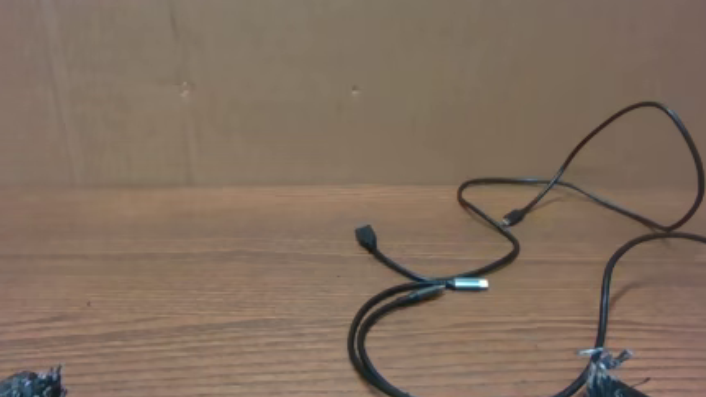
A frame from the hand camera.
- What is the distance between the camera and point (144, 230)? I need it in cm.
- Approximately 52.8 centimetres.
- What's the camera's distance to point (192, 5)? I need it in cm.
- Approximately 55.1 centimetres.
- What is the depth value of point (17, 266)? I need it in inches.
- Approximately 18.3 inches.
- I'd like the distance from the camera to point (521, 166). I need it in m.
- Approximately 0.628 metres.
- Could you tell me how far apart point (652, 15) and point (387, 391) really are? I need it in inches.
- Approximately 18.8 inches.
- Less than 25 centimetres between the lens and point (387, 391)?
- No.
